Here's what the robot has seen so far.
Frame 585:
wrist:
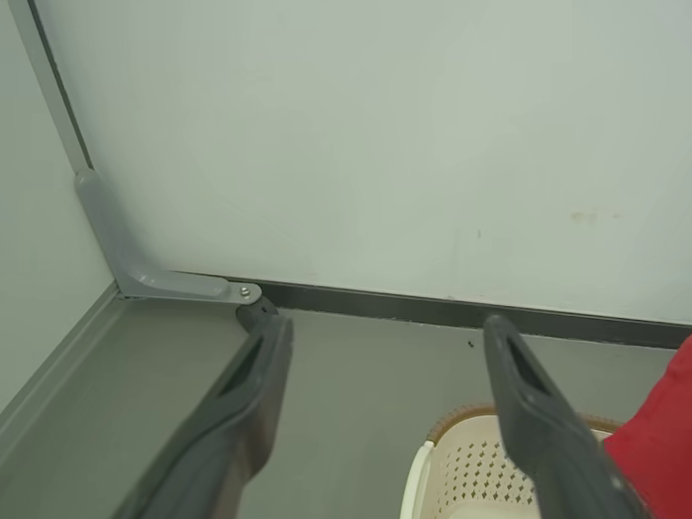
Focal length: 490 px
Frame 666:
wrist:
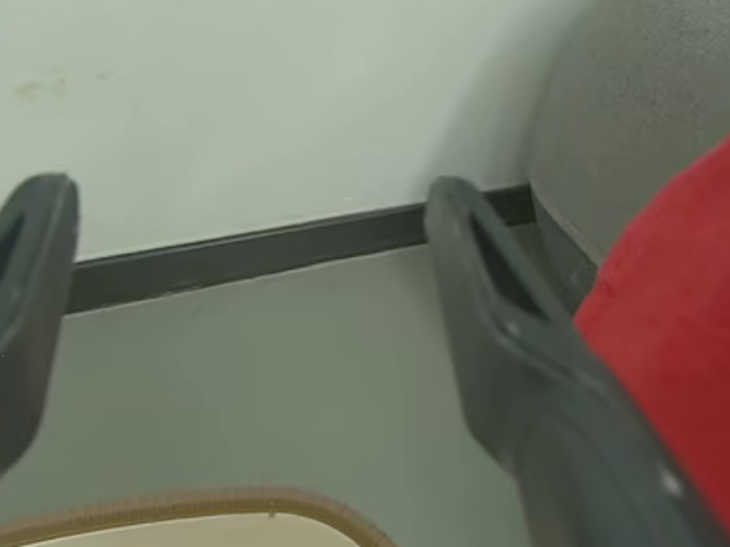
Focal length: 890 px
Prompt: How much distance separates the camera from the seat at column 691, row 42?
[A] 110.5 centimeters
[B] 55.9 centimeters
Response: B

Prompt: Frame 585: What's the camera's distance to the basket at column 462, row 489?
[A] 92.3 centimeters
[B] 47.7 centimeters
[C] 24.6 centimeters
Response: B

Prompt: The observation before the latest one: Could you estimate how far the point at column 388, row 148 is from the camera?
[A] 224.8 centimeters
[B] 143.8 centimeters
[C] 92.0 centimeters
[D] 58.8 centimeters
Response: D

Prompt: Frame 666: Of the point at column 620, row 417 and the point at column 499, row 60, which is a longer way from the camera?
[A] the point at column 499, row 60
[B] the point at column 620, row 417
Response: A

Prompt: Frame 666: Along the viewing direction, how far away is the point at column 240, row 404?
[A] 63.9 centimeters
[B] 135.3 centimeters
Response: A

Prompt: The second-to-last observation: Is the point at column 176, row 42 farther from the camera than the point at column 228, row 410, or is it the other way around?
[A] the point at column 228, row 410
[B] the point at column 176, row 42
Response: B

